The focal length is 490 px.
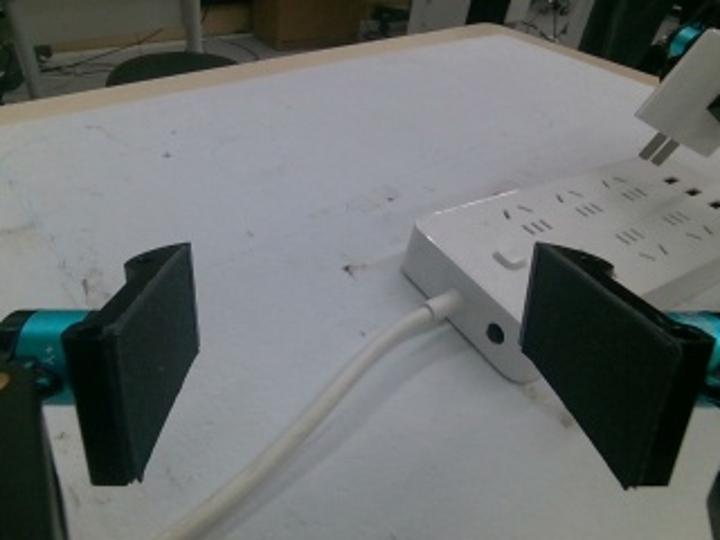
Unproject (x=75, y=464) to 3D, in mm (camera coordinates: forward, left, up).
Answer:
(154, 95, -65)

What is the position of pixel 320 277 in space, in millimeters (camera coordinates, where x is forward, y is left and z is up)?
(246, 20, -4)

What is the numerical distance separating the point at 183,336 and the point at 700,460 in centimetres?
20.4

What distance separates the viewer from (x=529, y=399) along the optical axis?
20.7cm

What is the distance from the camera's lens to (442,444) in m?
0.18

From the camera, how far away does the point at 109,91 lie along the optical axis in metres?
0.40

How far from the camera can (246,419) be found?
0.18m

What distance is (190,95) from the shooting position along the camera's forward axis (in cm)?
39.2

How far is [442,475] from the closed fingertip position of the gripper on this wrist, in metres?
0.09

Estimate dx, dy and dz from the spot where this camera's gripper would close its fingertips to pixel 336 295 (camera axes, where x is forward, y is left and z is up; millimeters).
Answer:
(125, 12, -6)

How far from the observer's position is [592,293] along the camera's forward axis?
0.289 feet

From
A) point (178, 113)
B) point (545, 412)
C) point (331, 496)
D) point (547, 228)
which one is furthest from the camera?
point (178, 113)

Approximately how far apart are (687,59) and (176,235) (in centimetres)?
27.9

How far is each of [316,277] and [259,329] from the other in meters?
0.04

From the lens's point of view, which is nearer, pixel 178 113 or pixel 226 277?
pixel 226 277

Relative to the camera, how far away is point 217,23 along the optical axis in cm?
292.6

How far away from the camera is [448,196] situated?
0.33m

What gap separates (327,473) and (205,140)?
0.26 metres

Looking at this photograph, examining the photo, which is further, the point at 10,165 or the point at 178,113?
the point at 178,113

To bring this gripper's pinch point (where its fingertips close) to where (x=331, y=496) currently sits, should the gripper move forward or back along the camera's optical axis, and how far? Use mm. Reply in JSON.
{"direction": "forward", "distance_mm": 48}

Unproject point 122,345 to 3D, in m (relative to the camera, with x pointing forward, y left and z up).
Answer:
(0.068, 0.034, -0.011)

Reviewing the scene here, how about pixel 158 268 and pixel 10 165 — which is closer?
pixel 158 268

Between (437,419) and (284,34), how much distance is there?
10.319ft

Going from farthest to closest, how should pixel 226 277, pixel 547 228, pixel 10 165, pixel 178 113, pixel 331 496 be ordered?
1. pixel 178 113
2. pixel 10 165
3. pixel 547 228
4. pixel 226 277
5. pixel 331 496

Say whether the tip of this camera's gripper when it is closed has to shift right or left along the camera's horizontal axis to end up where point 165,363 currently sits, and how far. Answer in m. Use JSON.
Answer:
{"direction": "left", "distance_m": 0.035}

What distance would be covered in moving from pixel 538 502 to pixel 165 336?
0.15 meters

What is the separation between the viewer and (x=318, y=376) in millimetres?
198
